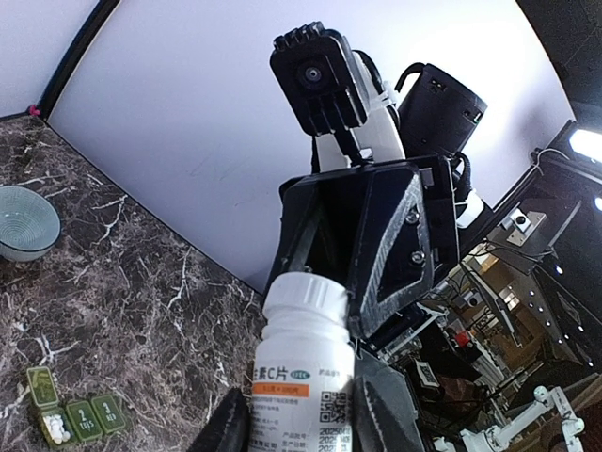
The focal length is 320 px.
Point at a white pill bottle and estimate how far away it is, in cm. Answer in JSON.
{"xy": [304, 357], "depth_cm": 8.4}
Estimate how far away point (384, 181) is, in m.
0.143
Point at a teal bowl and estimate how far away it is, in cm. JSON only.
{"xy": [30, 221], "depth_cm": 33.0}
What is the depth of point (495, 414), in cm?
284.8
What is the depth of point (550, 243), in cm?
57.4
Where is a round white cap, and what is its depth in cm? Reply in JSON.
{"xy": [295, 289], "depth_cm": 10.1}
